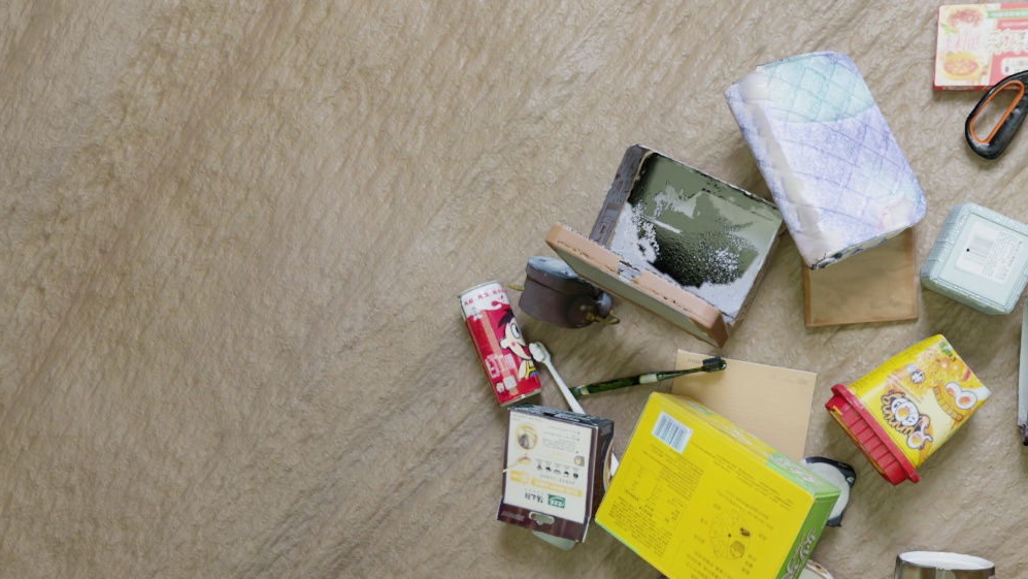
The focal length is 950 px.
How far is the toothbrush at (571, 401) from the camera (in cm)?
103.3
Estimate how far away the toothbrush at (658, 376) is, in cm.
101.5
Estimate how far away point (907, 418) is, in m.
0.860
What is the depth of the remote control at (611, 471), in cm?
105.9
